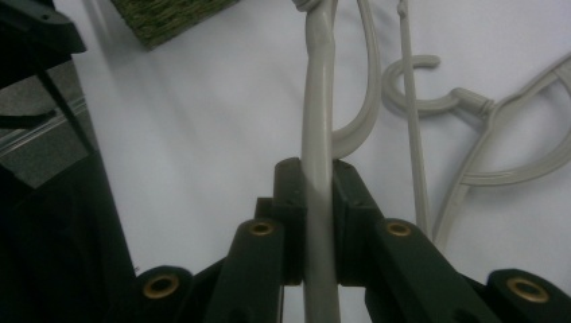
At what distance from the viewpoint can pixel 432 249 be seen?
0.063 metres

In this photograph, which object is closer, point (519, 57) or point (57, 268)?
point (519, 57)

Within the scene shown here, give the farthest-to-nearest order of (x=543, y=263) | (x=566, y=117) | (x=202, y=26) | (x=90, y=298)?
(x=202, y=26), (x=90, y=298), (x=566, y=117), (x=543, y=263)

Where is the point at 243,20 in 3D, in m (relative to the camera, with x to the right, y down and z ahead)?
(-0.044, -0.148, 0.308)

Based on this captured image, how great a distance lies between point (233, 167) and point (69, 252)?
0.646ft

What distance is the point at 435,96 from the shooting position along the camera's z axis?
229mm

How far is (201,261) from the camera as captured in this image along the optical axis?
0.663 feet

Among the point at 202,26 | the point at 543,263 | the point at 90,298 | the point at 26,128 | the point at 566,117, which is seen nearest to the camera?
the point at 543,263

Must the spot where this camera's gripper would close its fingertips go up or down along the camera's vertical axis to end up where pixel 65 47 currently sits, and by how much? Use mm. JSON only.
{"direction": "up", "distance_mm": 68}

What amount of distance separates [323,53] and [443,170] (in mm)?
139

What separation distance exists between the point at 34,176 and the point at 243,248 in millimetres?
1336

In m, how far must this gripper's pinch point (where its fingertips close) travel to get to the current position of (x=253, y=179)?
0.116

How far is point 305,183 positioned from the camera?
9.0 centimetres

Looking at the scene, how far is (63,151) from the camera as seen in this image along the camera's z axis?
3.547 feet

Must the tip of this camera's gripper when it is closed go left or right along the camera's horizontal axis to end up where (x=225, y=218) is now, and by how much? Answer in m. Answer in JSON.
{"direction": "left", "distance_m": 0.052}

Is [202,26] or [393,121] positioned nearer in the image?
[393,121]

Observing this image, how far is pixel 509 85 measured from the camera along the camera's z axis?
0.729 ft

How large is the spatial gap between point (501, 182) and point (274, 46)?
21.7 cm

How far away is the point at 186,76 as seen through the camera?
0.286 m

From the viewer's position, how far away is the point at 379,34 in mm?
268

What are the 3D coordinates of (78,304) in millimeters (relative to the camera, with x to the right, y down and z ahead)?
(-179, 125, 252)

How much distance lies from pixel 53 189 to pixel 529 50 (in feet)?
1.671

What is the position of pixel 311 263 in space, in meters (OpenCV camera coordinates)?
(0.007, 0.028, 0.080)

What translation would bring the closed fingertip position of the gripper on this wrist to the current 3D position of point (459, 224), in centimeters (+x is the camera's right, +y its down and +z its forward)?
(10.2, 3.3, 7.2)

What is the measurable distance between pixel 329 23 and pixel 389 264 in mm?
98

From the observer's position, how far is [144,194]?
0.770 ft
